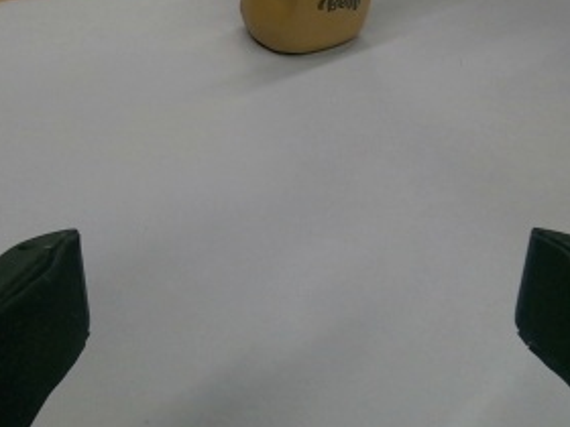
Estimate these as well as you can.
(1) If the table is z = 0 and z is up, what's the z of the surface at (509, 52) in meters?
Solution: 0.000
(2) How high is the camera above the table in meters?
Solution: 0.137
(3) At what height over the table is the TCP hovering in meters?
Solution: 0.049
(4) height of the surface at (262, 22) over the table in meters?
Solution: 0.019
